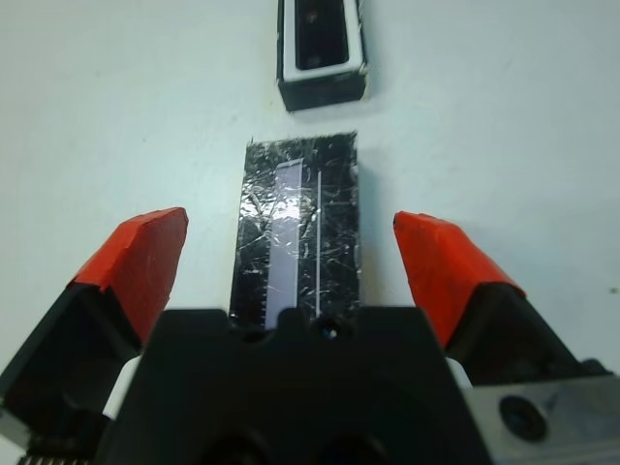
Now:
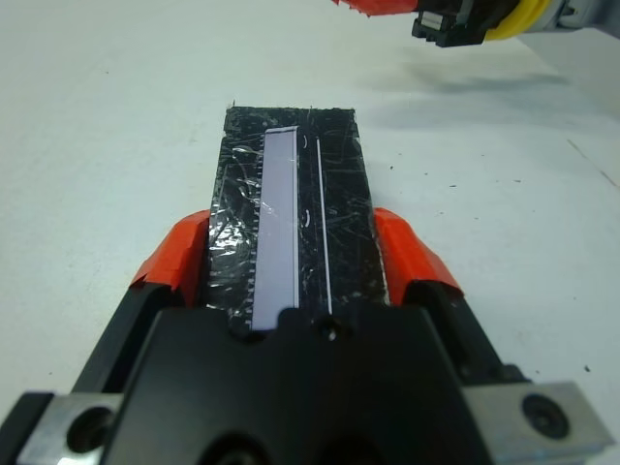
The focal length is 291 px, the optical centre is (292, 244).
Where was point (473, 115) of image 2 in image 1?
out of view
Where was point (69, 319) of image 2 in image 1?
[206, 85]
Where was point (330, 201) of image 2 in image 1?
moved
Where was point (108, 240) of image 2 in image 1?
[216, 48]
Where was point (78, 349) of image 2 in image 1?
[214, 96]
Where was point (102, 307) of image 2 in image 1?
[220, 79]
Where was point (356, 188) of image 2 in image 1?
moved
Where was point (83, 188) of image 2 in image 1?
[195, 23]
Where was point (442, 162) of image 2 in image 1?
out of view
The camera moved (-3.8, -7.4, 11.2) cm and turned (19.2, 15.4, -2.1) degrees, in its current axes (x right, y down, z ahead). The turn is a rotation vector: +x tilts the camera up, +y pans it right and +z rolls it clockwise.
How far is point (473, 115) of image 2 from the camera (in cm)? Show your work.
Same point in image 1: out of view, so can't triangulate
Depth ≈ 21.0 cm
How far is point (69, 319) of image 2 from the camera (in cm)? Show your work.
Same point in image 1: (206, 85)
Lens distortion: small
With the camera's turn undone = (206, 85) rotated by (-19.2, -15.4, 2.1) degrees = (132, 181)
Disparity in y = 181 - 319 = -138 px
Pixels from centre = 181 - 244 = -63 px
Depth = (focal length * move down - pixels from centre * move ahead) / disparity = (291 * (-7.4) - (-63) * 11.2) / (-138) = (-2153.4 - (-705.6)) / (-138) = -1447.8 / (-138) = 10.5 cm
